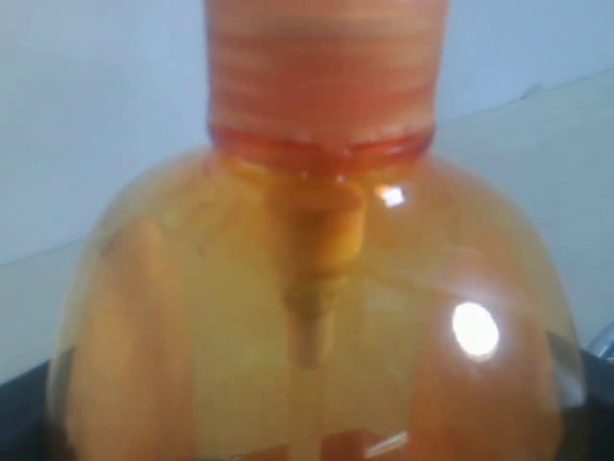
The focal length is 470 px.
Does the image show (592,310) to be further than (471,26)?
No

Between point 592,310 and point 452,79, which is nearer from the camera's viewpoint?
point 592,310

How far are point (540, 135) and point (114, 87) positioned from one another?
399mm

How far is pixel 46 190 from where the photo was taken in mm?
502

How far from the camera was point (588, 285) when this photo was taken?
0.30 meters

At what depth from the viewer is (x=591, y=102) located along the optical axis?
1.534ft

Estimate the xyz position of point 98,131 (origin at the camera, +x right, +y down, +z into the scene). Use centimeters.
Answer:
(-20.1, -7.6, 46.2)

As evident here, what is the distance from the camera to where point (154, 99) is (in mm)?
446

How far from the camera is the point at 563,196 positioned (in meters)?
0.37

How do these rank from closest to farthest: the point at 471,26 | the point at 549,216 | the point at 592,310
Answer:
the point at 592,310
the point at 549,216
the point at 471,26

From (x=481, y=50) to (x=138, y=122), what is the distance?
341 mm

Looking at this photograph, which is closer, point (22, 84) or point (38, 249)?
point (22, 84)

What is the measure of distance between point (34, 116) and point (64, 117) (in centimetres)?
2.7

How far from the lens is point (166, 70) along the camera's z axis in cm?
43.1

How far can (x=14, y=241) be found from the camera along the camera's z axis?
0.54 metres

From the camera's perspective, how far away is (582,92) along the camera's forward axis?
1.577ft

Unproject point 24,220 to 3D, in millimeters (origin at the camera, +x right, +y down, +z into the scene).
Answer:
(-308, 12, 523)

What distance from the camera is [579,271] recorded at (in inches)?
12.14

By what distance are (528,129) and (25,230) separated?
1.780 feet

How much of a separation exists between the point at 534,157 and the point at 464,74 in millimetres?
114

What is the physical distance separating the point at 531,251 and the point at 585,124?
0.17m

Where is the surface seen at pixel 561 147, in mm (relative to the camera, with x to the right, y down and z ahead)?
(228, -55, 424)

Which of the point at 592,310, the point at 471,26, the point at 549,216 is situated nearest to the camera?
the point at 592,310
